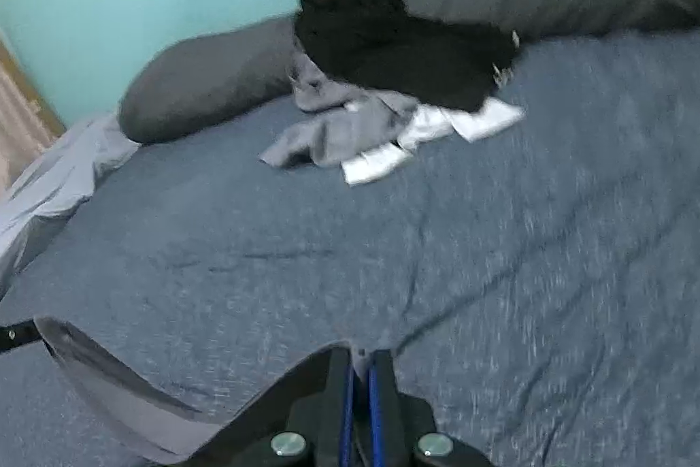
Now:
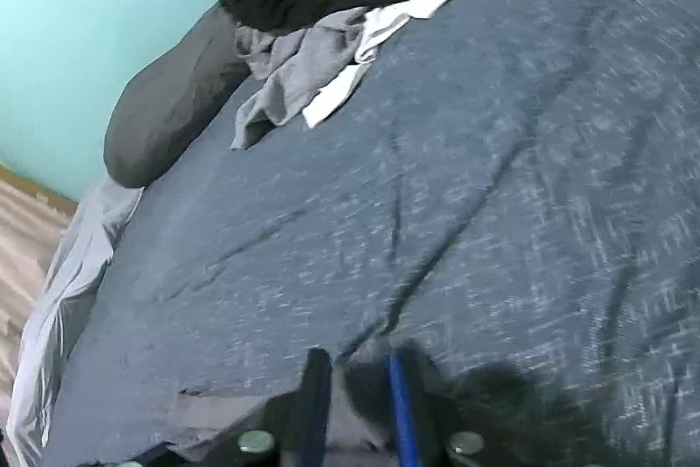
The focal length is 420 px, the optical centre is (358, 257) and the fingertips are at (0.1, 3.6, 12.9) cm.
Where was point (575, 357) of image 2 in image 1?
[505, 401]
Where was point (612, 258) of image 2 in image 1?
[538, 356]
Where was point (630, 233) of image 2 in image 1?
[552, 346]
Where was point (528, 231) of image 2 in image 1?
[497, 326]
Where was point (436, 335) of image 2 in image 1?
[425, 368]
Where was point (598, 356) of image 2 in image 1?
[517, 404]
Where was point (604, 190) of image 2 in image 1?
[546, 318]
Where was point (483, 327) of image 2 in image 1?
[456, 371]
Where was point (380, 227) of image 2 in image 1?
[399, 288]
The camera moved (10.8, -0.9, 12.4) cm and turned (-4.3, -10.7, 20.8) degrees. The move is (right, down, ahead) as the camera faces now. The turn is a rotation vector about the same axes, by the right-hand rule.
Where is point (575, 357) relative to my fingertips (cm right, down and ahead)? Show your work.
In image 1: (505, 401)
Lens distortion: too large to triangulate
Depth ≈ 15.8 cm
Right of the camera ≈ 9.2 cm
Down from the camera ≈ 4.2 cm
Offset = (right, down, depth) - fingertips = (9.2, 4.2, 15.8) - (0.1, 3.6, 12.9) = (9.1, 0.6, 2.9) cm
Would the fingertips close on that exact spot? no
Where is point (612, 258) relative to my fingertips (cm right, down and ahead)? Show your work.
In image 1: (538, 356)
Lens distortion: too large to triangulate
Depth ≈ 16.4 cm
Right of the camera ≈ 11.4 cm
Down from the camera ≈ 0.0 cm
Offset = (right, down, depth) - fingertips = (11.4, 0.0, 16.4) - (0.1, 3.6, 12.9) = (11.3, -3.6, 3.5) cm
Would the fingertips close on that exact spot? no
